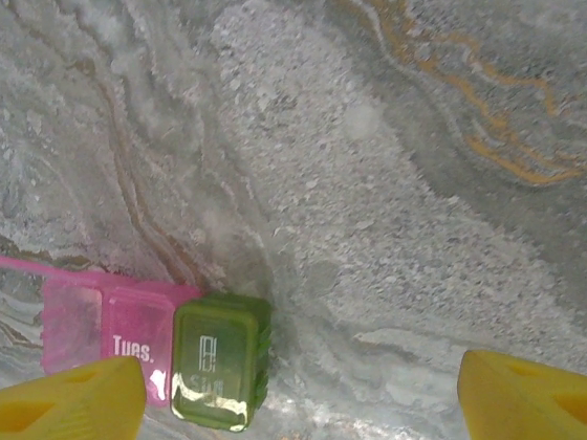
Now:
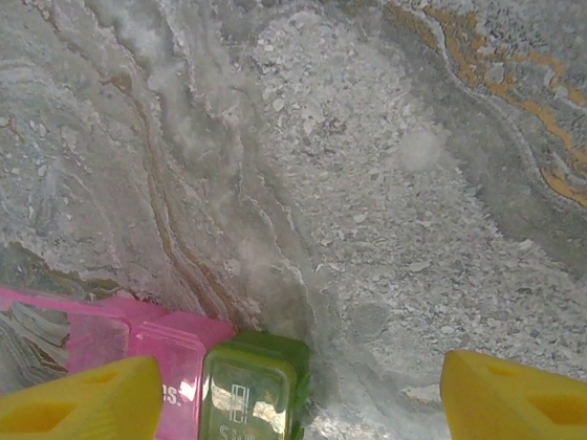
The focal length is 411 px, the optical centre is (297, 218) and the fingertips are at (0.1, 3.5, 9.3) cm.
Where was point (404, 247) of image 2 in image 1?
[351, 208]
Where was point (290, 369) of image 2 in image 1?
[253, 319]
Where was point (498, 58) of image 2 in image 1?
[424, 38]
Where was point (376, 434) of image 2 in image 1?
[333, 377]
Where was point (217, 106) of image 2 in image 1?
[178, 87]
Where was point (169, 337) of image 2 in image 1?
[140, 300]
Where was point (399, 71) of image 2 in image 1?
[341, 52]
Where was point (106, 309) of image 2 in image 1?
[78, 278]
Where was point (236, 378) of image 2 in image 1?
[204, 331]
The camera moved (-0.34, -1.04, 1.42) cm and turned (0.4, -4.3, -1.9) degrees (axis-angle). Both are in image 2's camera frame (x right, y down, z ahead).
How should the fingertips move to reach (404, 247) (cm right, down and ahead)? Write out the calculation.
Same point in image 1: (351, 208)
Lens distortion: small
Without the rotation = (351, 208) rotated by (-0.4, 4.3, 1.9) degrees = (383, 213)
Disparity in y = 213 - 247 = -34 px
Pixels from centre = 213 - 218 = -5 px
Depth = (focal length * move down - pixels from centre * move ahead) / disparity = (411 * (-1.04) - (-5) * 1.42) / (-34) = (-427.44 - (-7.1)) / (-34) = -420.34 / (-34) = 12.4 cm
Right of the camera = (x - centre x) * depth / focal length = (404 - 297) * 12.4 / 411 = 3.2 cm
Down from the camera = (y - centre y) * depth / focal length = (247 - 218) * 12.4 / 411 = 0.9 cm
Offset = (right, down, depth) - fingertips = (3.2, 0.9, 12.4) - (0.1, 3.5, 9.3) = (3.1, -2.6, 3.1) cm
Between the fingers? no
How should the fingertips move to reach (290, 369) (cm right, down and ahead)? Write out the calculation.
Same point in image 1: (253, 319)
Lens distortion: small
Without the rotation = (253, 319) rotated by (-0.4, 4.3, 1.9) degrees = (281, 320)
Disparity in y = 320 - 369 = -49 px
Pixels from centre = 320 - 218 = 102 px
Depth = (focal length * move down - pixels from centre * move ahead) / disparity = (411 * (-1.04) - 102 * 1.42) / (-49) = (-427.44 - 144.84) / (-49) = -572.28 / (-49) = 11.7 cm
Right of the camera = (x - centre x) * depth / focal length = (290 - 297) * 11.7 / 411 = -0.2 cm
Down from the camera = (y - centre y) * depth / focal length = (369 - 218) * 11.7 / 411 = 4.3 cm
Offset = (right, down, depth) - fingertips = (-0.2, 4.3, 11.7) - (0.1, 3.5, 9.3) = (-0.3, 0.8, 2.4) cm
Between the fingers? no
